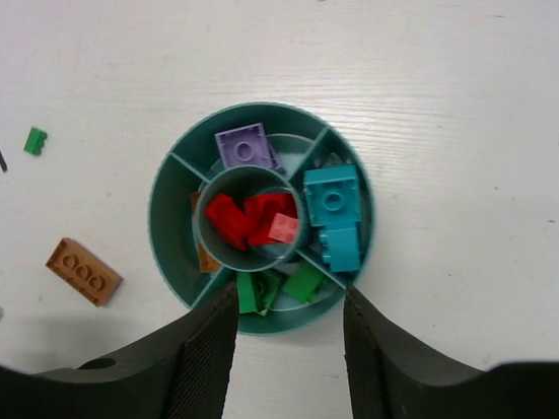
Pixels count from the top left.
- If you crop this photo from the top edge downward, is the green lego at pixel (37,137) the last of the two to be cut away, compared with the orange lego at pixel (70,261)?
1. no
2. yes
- 1
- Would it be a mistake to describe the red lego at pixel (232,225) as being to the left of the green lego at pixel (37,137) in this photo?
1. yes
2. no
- 1
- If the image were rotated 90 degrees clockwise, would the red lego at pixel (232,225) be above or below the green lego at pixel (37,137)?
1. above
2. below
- 2
